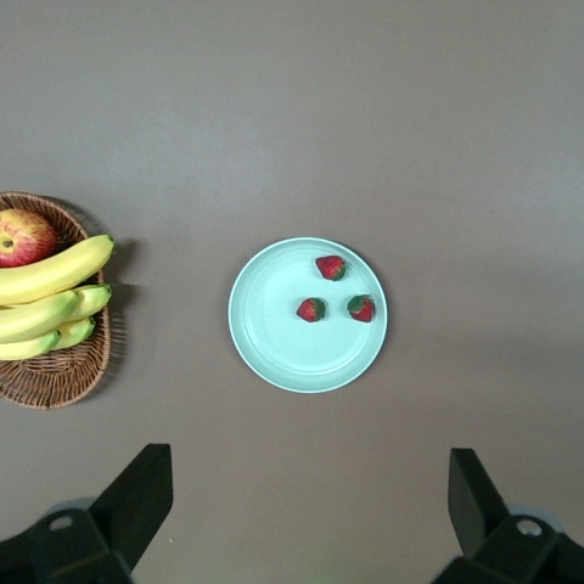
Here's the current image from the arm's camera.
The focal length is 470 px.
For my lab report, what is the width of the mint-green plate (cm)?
19.8 cm
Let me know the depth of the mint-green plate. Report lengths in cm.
61.5 cm
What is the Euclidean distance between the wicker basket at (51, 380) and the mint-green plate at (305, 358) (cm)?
34.5 cm
